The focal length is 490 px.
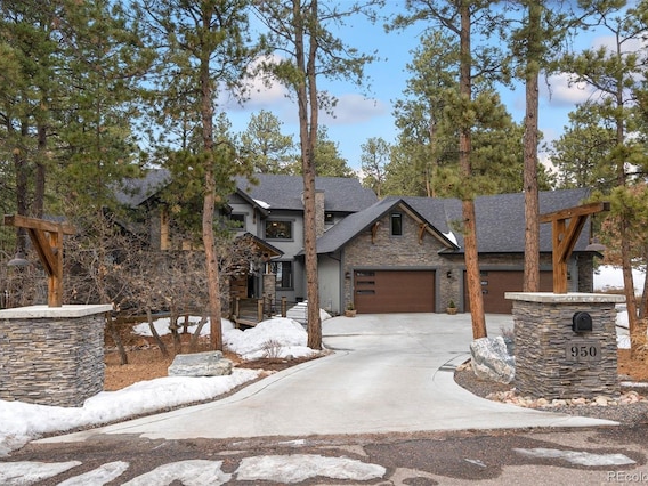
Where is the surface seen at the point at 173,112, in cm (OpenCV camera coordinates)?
(-377, -328, 1237)

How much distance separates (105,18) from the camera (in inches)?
426

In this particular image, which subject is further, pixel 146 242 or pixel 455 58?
pixel 146 242

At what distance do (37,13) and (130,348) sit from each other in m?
10.4

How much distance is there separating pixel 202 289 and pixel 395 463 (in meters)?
10.1

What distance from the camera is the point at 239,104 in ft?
42.9

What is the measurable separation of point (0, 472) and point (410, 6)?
11.5 meters

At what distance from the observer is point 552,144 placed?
117 feet

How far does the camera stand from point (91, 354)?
763cm

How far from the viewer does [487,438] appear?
19.2 feet

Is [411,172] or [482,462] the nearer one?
[482,462]

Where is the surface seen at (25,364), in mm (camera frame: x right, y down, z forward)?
(-4199, 1710, 6893)

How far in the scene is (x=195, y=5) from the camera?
38.5 ft

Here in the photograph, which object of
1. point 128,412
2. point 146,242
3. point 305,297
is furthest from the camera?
point 305,297

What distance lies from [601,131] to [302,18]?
2213 centimetres

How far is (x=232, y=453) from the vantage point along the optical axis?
5.42m

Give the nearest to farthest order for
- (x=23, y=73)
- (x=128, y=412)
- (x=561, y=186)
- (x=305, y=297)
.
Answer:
(x=128, y=412)
(x=23, y=73)
(x=305, y=297)
(x=561, y=186)

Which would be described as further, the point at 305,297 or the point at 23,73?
the point at 305,297

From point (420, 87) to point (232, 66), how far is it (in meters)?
27.2

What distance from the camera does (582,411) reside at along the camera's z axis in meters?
6.84

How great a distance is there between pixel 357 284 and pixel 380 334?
5378mm

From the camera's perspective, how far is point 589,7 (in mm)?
10940

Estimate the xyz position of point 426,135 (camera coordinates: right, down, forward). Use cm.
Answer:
(828, -875, 4030)
